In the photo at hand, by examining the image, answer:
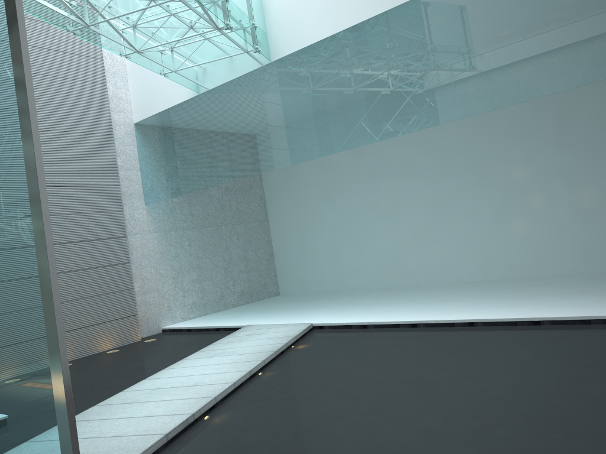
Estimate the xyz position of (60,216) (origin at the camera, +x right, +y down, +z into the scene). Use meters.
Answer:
(-2.62, 0.08, 5.66)

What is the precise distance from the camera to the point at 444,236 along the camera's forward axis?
21.9 ft

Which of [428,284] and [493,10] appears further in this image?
[428,284]

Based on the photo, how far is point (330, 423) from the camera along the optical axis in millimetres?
2498

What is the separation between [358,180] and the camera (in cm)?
743

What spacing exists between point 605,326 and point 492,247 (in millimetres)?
2831

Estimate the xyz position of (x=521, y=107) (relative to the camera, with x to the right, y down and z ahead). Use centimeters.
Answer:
(251, -116, 602)

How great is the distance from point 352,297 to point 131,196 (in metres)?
3.07

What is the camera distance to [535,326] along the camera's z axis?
12.5 ft

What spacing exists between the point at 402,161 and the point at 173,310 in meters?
3.60

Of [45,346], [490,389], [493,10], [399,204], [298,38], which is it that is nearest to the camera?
[45,346]

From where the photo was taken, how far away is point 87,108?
6.12m

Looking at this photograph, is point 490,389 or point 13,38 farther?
point 490,389

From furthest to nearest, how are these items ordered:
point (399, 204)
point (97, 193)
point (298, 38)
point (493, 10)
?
point (399, 204) > point (97, 193) > point (298, 38) > point (493, 10)

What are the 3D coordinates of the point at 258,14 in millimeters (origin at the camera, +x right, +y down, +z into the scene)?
(-438, -1907, 5140)

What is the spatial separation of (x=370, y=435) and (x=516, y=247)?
4474mm

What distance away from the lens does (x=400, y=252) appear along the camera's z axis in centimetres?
707

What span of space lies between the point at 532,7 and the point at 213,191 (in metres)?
5.06

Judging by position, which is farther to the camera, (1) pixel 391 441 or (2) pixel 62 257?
(2) pixel 62 257

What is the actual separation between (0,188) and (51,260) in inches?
19.6

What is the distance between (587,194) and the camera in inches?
222

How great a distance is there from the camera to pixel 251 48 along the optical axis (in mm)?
5463

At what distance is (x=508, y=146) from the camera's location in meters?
6.14
